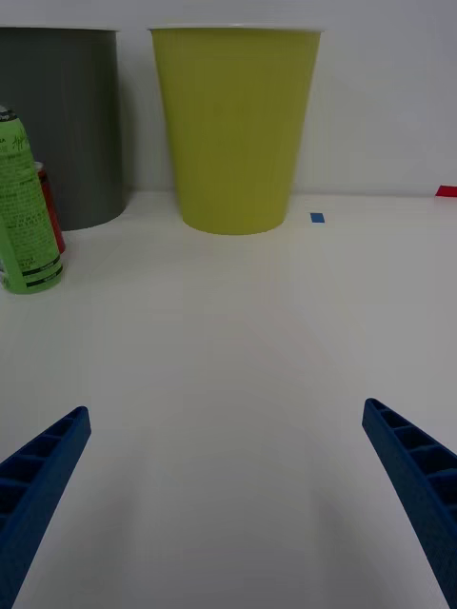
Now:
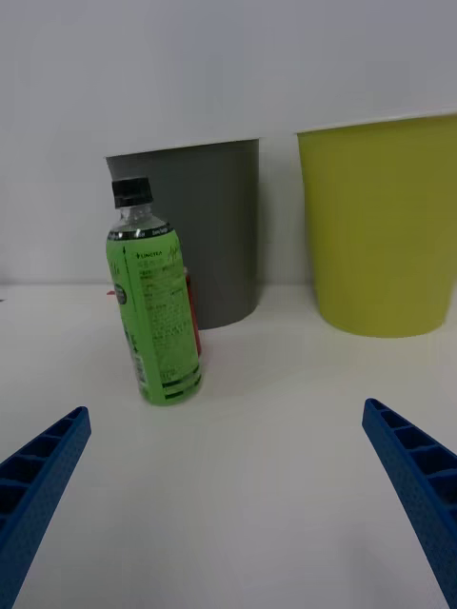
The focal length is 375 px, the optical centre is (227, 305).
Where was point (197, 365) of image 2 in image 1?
[57, 257]
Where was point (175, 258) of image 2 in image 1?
[21, 147]
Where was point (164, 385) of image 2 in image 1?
[24, 274]
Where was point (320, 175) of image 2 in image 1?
[172, 77]
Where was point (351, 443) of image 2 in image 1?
[188, 312]
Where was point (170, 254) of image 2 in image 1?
[16, 143]
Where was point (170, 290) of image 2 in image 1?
[20, 180]
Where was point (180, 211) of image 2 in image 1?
[31, 102]
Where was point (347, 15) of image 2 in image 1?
out of view
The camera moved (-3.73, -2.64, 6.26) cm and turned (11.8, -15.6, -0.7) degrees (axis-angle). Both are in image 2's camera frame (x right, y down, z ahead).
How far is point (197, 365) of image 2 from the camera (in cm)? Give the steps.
Match in image 1: (57, 257)
Lens distortion: small
Without the rotation = (57, 257) rotated by (-11.8, 15.6, 0.7) degrees = (170, 334)
Disparity in y = 334 − 365 = -31 px
Pixels from centre = 334 − 305 = 29 px
Depth = (focal length × move down − pixels from centre × move ahead) ÷ disparity = (375 × (-2.64) − 29 × 6.26) ÷ (-31) = (-990 − 181.54) ÷ (-31) = -1171.54 ÷ (-31) = 37.8 cm
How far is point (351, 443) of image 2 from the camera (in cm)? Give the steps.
Match in image 1: (188, 312)
Lens distortion: small
Without the rotation = (188, 312) rotated by (-11.8, 15.6, 0.7) degrees = (291, 392)
Disparity in x = 291 − 351 = -60 px
Pixels from centre = 291 − 227 = 64 px
Depth = (focal length × move right − pixels from centre × move ahead) ÷ disparity = (375 × (-3.73) − 64 × 6.26) ÷ (-60) = (-1398.75 − 400.64) ÷ (-60) = -1799.39 ÷ (-60) = 30.0 cm
